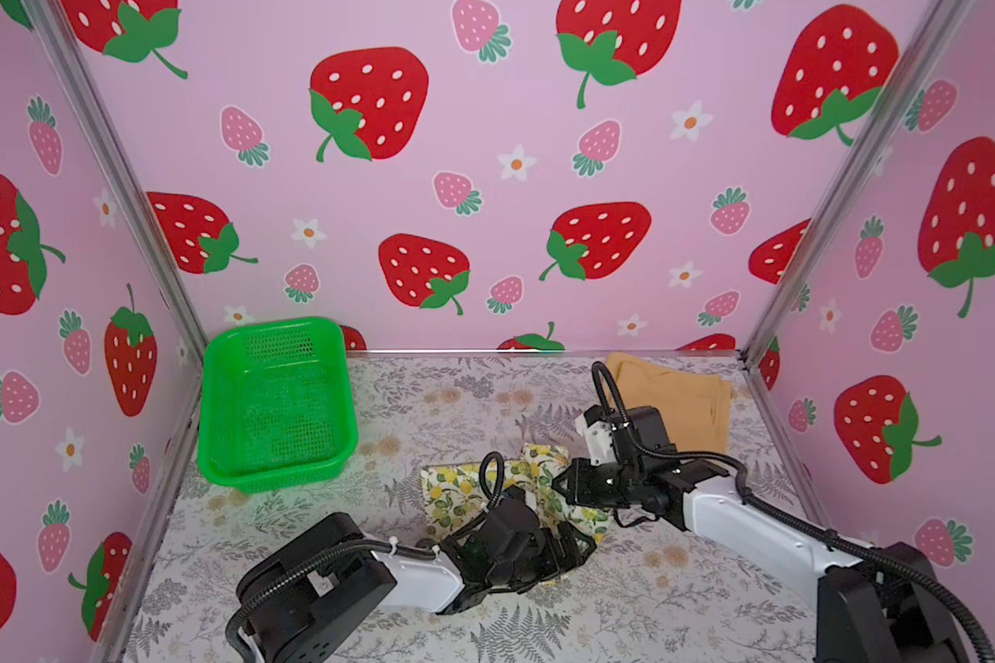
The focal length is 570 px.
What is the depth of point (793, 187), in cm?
99.0
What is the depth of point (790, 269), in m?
1.102
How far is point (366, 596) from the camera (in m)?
0.505
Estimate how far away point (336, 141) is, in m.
0.930
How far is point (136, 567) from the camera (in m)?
0.986
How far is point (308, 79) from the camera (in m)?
0.855
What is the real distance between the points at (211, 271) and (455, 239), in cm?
47.3
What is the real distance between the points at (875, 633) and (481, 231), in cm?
83.7
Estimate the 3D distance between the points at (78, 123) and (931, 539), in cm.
137.9
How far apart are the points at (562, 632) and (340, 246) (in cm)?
78.0
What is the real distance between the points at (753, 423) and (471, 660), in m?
0.722
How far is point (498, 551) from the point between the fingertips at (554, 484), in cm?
20.8
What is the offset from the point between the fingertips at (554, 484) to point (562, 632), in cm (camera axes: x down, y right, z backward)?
22.1, 0.7, 3.5
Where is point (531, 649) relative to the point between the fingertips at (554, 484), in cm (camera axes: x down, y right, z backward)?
23.9, -4.3, 5.2
